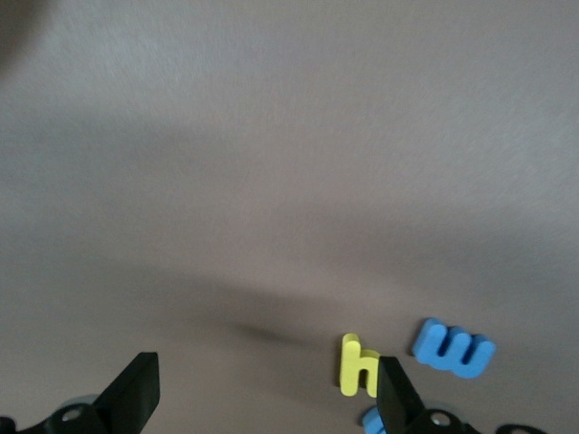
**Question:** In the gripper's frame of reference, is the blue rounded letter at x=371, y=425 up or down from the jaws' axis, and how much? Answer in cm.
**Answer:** 4.9 down

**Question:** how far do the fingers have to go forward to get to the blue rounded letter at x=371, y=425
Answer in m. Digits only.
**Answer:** 0.038

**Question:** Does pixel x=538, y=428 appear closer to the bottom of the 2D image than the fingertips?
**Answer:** yes

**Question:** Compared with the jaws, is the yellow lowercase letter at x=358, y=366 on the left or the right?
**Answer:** right

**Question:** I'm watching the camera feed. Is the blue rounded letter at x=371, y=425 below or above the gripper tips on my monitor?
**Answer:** below

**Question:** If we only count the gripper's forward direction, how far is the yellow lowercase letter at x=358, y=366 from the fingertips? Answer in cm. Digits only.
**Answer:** 3.2

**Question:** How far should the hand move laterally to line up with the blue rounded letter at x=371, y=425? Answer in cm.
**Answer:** 5.5 right

